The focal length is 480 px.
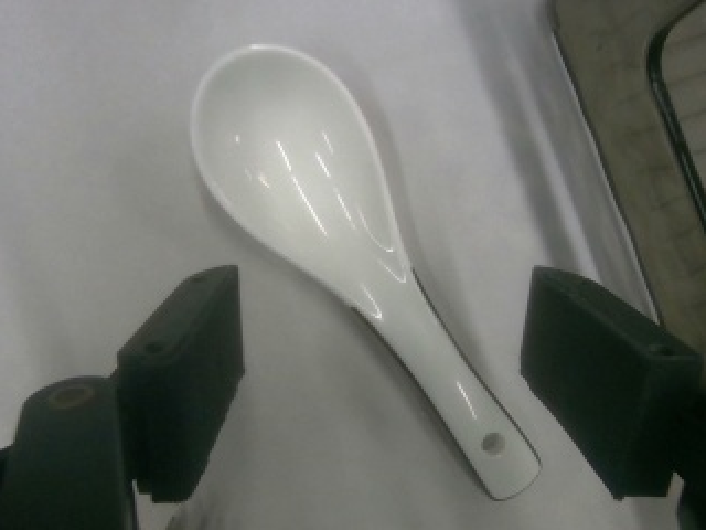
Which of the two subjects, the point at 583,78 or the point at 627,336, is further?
the point at 583,78

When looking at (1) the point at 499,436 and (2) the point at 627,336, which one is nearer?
(2) the point at 627,336

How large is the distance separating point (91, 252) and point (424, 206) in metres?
0.095

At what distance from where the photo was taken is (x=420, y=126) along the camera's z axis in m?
0.137

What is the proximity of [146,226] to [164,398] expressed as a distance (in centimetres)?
8.1

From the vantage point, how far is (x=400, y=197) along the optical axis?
136mm

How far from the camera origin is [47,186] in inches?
5.21

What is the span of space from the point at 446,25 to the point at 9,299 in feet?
0.479

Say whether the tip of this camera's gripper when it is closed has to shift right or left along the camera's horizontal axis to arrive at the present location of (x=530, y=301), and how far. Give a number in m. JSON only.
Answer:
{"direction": "right", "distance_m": 0.030}

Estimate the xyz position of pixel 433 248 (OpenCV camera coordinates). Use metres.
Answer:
(0.023, -0.005, 0.136)

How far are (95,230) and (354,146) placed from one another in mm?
76

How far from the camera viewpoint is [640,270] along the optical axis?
0.447 ft

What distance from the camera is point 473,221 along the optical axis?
13.7 cm

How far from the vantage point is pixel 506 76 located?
13.8 centimetres

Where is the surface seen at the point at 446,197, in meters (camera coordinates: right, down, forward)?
(0.026, -0.019, 0.137)

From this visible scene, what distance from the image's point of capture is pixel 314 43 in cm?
13.6

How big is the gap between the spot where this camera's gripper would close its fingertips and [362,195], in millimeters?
27

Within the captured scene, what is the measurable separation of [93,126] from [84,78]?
0.014 metres

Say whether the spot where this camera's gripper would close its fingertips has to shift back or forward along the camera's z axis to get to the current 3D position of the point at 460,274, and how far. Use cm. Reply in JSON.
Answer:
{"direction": "forward", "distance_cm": 2.4}

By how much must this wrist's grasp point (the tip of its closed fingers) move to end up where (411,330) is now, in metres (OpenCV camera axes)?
(0.009, 0.010, 0.009)

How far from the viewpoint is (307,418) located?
0.134m

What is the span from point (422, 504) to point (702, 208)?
0.102m

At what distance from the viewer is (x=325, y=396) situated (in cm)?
13.4

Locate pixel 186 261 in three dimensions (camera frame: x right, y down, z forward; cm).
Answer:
(-4.7, -0.1, 13.4)
